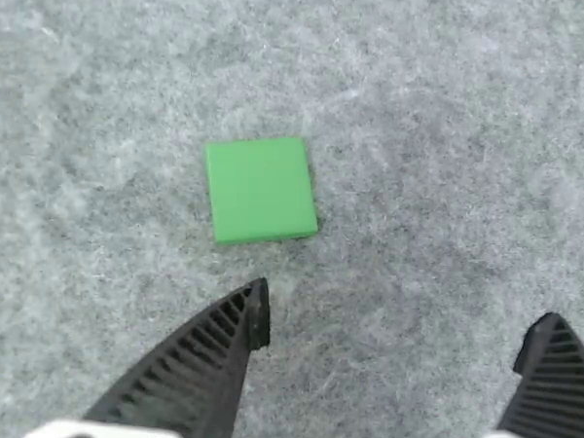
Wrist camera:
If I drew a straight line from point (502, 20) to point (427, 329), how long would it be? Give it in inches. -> 5.7 in
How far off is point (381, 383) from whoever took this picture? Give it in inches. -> 6.1 in
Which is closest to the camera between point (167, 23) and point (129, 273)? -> Point (129, 273)
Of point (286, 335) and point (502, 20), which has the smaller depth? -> Point (286, 335)
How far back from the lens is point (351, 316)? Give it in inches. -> 6.2 in
